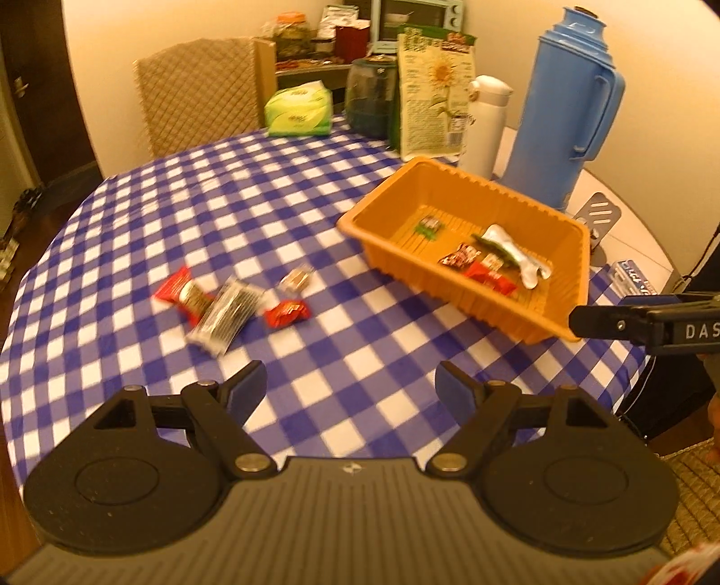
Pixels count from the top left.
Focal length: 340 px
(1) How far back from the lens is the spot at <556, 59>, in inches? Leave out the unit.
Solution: 12.7
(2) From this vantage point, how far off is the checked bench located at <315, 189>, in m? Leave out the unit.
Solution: 0.512
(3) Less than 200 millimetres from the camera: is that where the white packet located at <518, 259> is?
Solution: no
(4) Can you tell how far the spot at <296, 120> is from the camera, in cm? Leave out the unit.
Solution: 62.2
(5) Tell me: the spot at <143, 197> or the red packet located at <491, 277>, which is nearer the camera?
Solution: red packet located at <491, 277>
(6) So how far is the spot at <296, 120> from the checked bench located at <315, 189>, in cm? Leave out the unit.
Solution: 22.4
